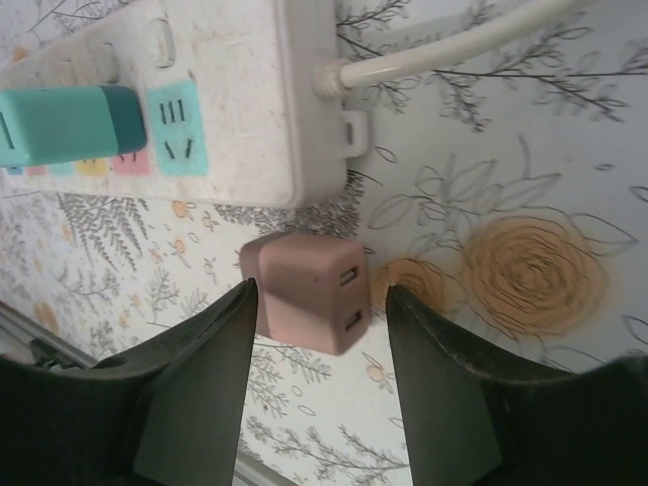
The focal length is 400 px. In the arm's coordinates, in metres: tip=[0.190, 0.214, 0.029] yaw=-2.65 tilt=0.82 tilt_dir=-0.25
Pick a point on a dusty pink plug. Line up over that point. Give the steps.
Dusty pink plug: at (311, 278)
Where the gripper would land: (321, 292)
Offset right in the image: about 0.002 m
Offset up in the image: about 0.009 m
Image right, in the arm's axes = (cos(yaw), sin(yaw)) = (cos(-2.65), sin(-2.65)) = (-0.882, -0.472)
Image up, in the arm's axes = (-sin(yaw), cos(yaw)) = (0.472, -0.882)
Move = offset right * image right + offset up * image up = 0.002 * (-0.882, -0.472) + 0.009 * (0.472, -0.882) = (0.002, -0.009) m
Target = tip + move = (0.190, 0.214) + (0.002, -0.009) = (0.192, 0.205) m
Length of the move = sqrt(0.002^2 + (-0.009)^2) = 0.009 m
Lined up before the move (within 0.02 m)? 0.009 < 0.02, so yes
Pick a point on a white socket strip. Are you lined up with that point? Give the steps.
White socket strip: at (244, 58)
Where the gripper would land: (321, 292)
Offset right in the image: about -0.019 m
Offset up in the image: about 0.081 m
Image right, in the arm's axes = (cos(yaw), sin(yaw)) = (cos(-2.65), sin(-2.65)) = (-0.882, -0.472)
Image up, in the arm's axes = (-sin(yaw), cos(yaw)) = (0.472, -0.882)
Move = offset right * image right + offset up * image up = -0.019 * (-0.882, -0.472) + 0.081 * (0.472, -0.882) = (0.055, -0.062) m
Target = tip + move = (0.190, 0.214) + (0.055, -0.062) = (0.245, 0.152) m
Length of the move = sqrt(0.055^2 + (-0.062)^2) = 0.083 m
Lined up (within 0.02 m)? 0.083 >= 0.02, so no
